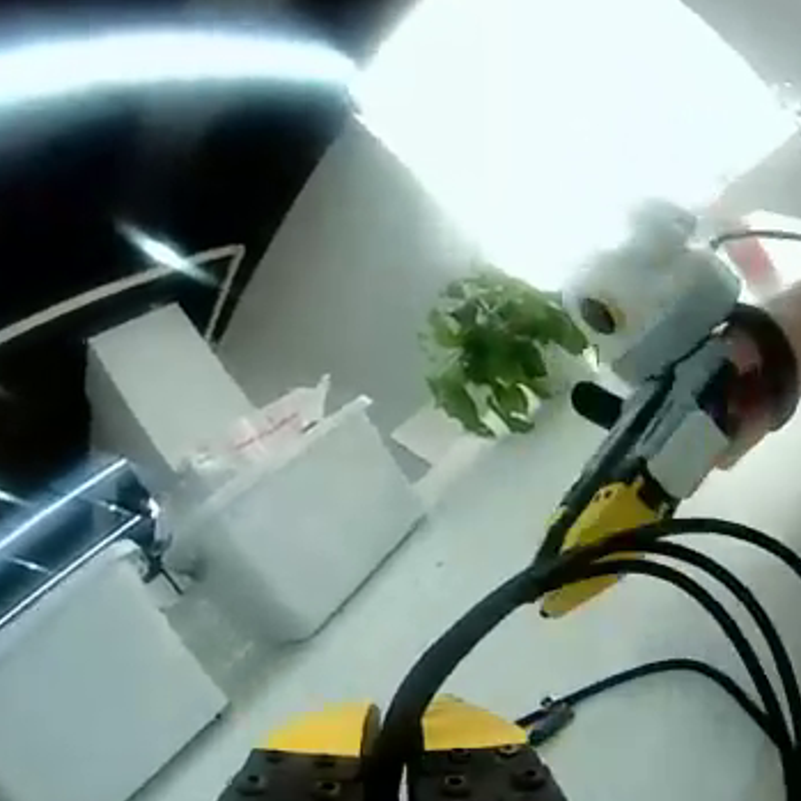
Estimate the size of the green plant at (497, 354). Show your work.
True size ≈ 28.3 cm
Endpoints: (432, 310), (552, 391)
Size in pixels = √((552 - 432)² + (391 - 310)²) = 145 px
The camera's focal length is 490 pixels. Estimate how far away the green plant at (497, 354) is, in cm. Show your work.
Distance = focal length × true size / size in pixels = 490 × 28.3 / 145 = 95.6 cm
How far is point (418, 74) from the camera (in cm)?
204.2
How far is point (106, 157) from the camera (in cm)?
171.9
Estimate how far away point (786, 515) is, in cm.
19.8
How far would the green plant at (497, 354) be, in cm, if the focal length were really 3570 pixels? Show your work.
Distance = focal length × true size / size in pixels = 3570 × 28.3 / 145 = 696.8 cm
